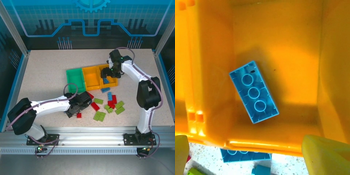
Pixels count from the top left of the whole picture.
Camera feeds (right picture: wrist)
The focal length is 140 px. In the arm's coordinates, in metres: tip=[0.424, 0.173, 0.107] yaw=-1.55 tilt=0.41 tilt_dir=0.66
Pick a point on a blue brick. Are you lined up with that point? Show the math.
Blue brick: at (253, 91)
Spot straight below the gripper: (260, 112)
Error right in the image ≈ -0.008 m
Error up in the image ≈ 0.022 m
Image right, in the arm's axes = (cos(yaw), sin(yaw)) = (cos(-1.55), sin(-1.55)) = (0.021, -1.000)
Image up, in the arm's axes = (-sin(yaw), cos(yaw)) = (1.000, 0.021)
Move = error right · image right + error up · image up = -0.008 · (0.021, -1.000) + 0.022 · (1.000, 0.021) = (0.022, 0.008) m
New position = tip + move = (0.424, 0.173) + (0.022, 0.008) = (0.446, 0.181) m
Length of the move = √(0.022² + 0.008²) = 0.023 m
Lined up (within 0.02 m)? 0.023 ≥ 0.02, so no
